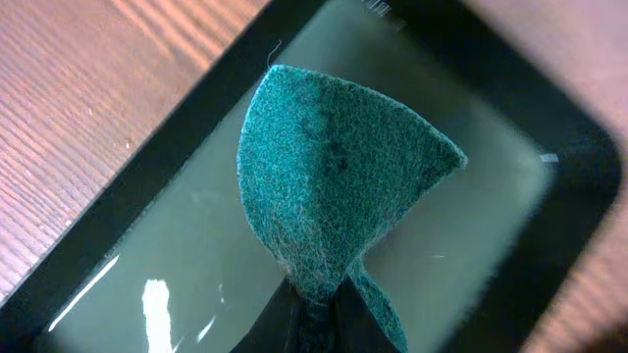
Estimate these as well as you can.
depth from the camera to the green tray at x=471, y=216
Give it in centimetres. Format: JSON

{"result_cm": 18.4}

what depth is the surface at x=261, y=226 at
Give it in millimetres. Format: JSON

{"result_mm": 83}

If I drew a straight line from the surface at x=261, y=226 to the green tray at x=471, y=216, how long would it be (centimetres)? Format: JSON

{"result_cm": 14.6}

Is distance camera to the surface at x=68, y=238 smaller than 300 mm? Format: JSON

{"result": true}

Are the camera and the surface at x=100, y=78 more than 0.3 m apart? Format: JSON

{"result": false}

